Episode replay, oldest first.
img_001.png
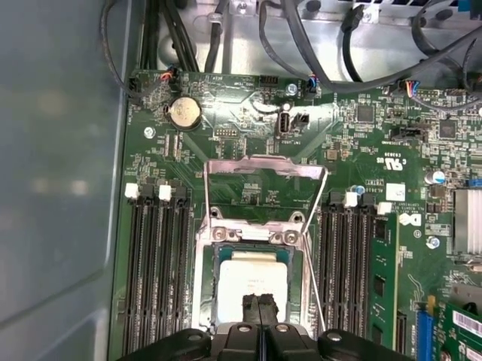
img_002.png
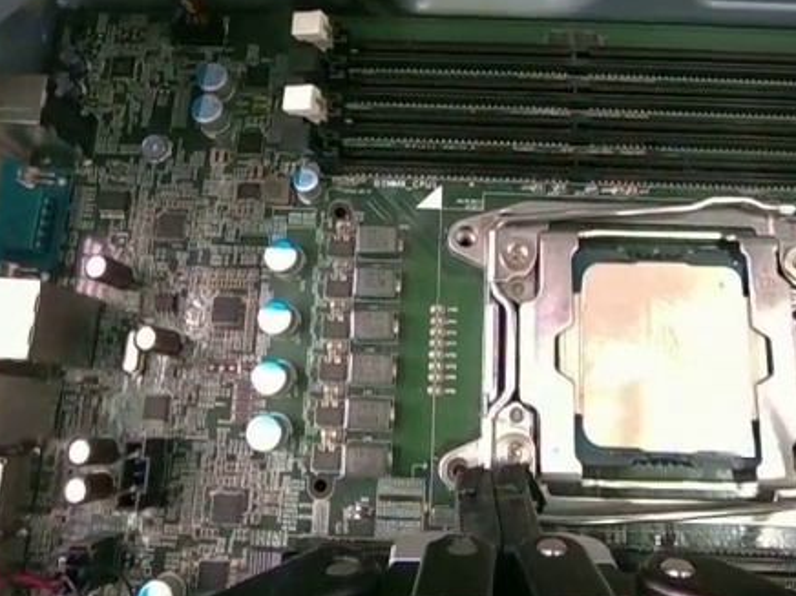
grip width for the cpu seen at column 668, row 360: 4.4 cm
